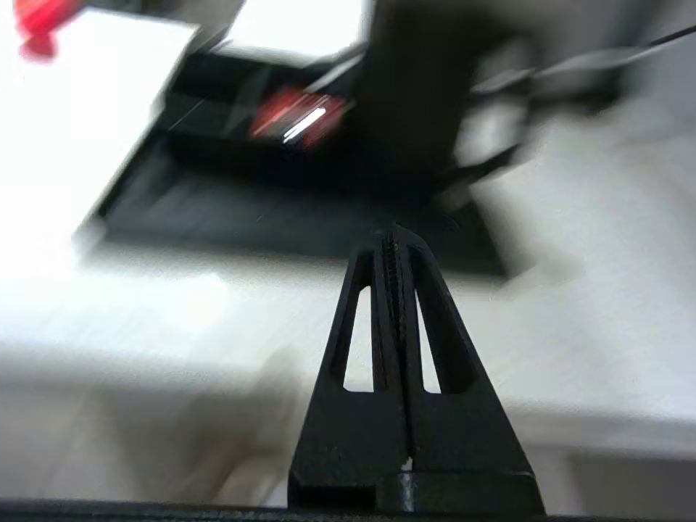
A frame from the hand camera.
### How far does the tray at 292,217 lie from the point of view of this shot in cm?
It's 40.0 centimeters away.

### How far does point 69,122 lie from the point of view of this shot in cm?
It's 48.0 centimeters away.

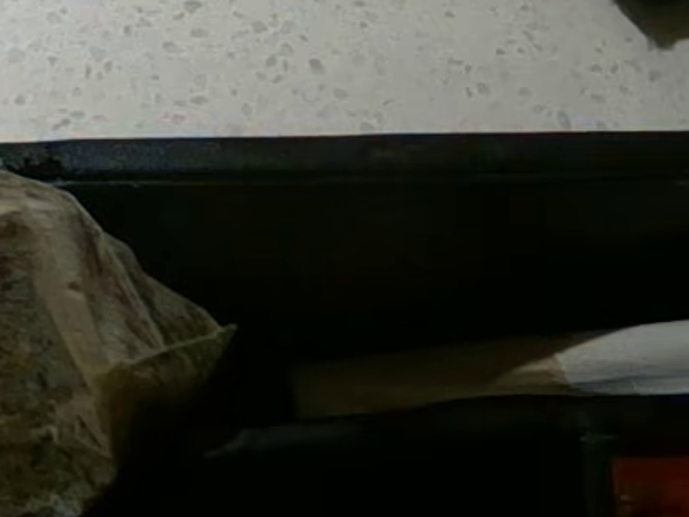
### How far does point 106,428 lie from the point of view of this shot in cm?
It's 11.3 centimeters away.

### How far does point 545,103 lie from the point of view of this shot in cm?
It's 27.2 centimeters away.

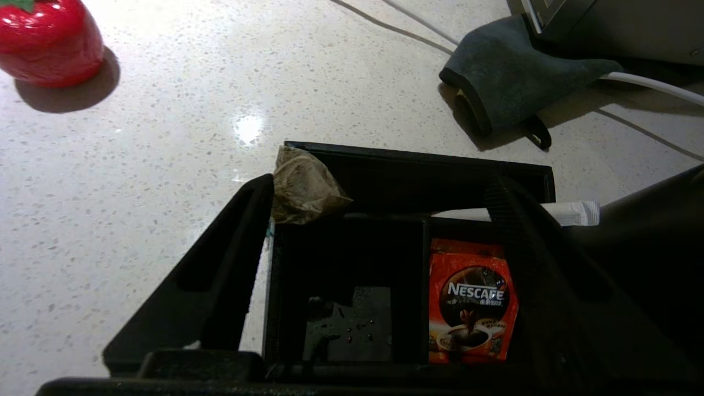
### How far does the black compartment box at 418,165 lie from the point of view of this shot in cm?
It's 20.1 centimeters away.

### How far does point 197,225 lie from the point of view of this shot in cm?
It's 26.1 centimeters away.

